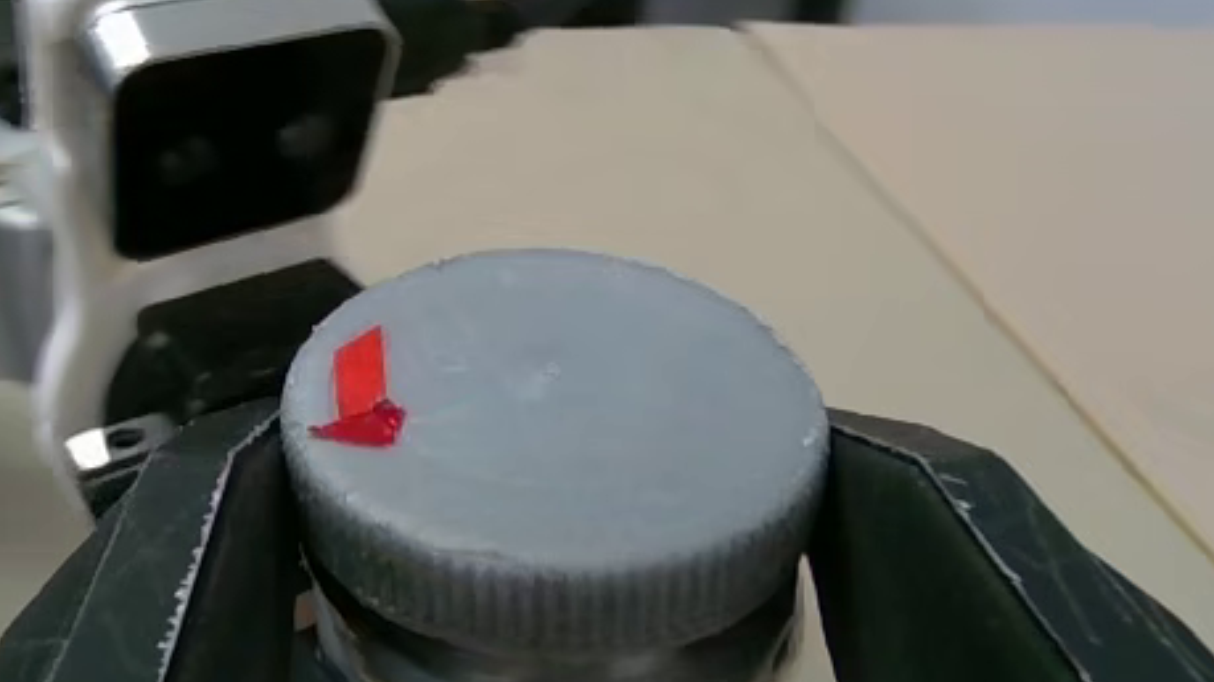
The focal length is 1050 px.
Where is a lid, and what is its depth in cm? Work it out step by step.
Location: (596, 485)
Edges: (286, 452), (826, 452)
Span in the image = 826 - 286 = 540 px
Real span ~ 4.5 cm
Depth = focal length * real span / span in the image = 1050 * 4.5 / 540 = 8.8 cm
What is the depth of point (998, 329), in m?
0.382
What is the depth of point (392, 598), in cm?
8.2
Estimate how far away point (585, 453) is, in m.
0.087
